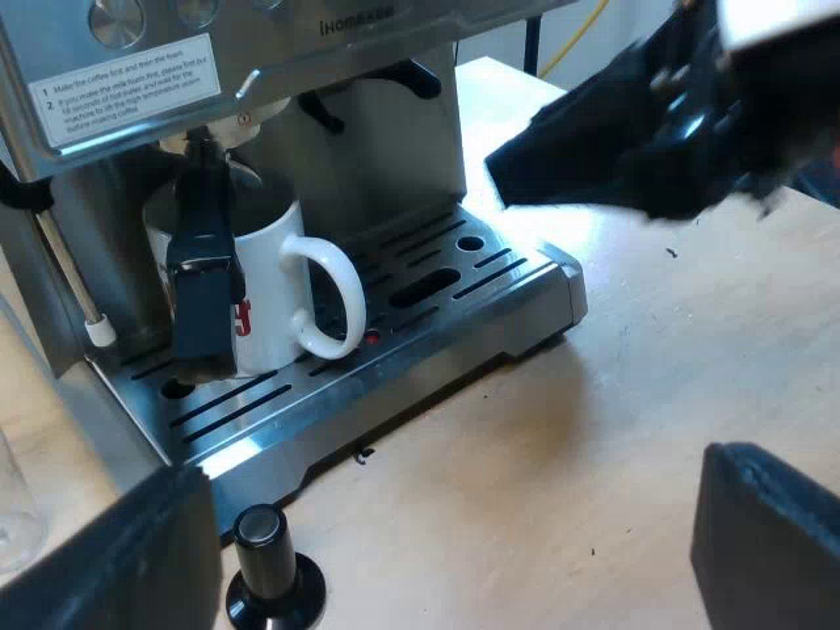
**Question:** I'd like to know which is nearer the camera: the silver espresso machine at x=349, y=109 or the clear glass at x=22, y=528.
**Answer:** The clear glass

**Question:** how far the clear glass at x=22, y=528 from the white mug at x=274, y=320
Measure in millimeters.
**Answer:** 172 mm

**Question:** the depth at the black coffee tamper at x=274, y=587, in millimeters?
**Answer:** 383 mm

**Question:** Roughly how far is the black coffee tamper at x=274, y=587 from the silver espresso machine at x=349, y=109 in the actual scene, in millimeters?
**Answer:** 287 mm

